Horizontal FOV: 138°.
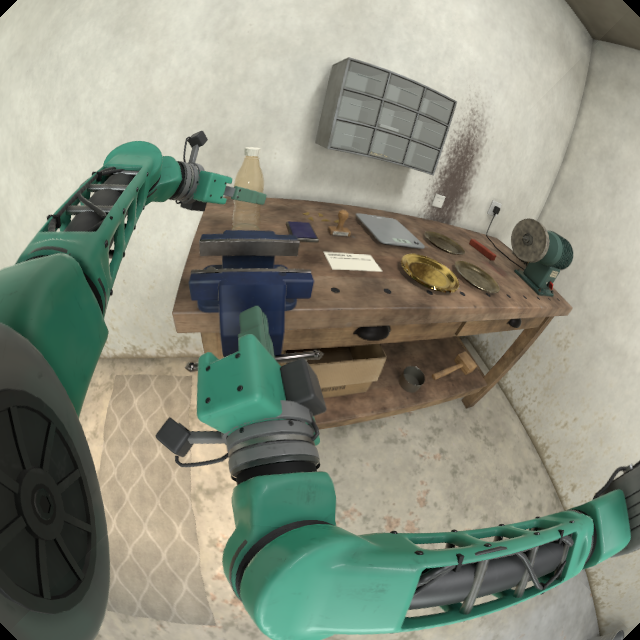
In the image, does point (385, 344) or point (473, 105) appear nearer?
point (473, 105)

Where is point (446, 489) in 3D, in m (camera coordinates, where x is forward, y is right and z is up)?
(1.028, 0.628, -0.842)

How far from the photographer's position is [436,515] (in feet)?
3.029

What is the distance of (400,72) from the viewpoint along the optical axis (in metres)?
0.616

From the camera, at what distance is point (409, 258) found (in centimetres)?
66.6

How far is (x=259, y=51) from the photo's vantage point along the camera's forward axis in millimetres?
500

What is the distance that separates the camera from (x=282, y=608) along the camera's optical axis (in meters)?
0.072

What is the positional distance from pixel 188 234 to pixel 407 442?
1.382 metres

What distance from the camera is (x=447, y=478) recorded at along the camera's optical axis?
107.4 centimetres

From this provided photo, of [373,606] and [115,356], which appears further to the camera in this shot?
[115,356]

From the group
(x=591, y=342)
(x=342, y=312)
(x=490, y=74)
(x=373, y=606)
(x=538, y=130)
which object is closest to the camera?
(x=373, y=606)

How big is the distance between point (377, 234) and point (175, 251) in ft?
2.497

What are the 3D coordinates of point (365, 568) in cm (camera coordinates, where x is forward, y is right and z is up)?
(9.2, 2.3, -12.7)

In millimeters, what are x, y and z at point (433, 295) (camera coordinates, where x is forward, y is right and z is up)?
(582, 266, 57)

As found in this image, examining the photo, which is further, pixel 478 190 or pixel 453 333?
pixel 478 190

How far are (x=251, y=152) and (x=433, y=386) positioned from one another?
1223 millimetres

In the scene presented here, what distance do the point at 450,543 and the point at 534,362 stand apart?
5.850 ft

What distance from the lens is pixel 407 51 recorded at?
55.2 centimetres

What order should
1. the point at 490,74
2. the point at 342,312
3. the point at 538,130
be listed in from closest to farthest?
the point at 342,312 < the point at 490,74 < the point at 538,130

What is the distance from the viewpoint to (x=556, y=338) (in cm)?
117.3

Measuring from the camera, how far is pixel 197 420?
1.094m

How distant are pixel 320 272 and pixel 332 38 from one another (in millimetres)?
802

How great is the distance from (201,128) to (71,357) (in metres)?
0.884
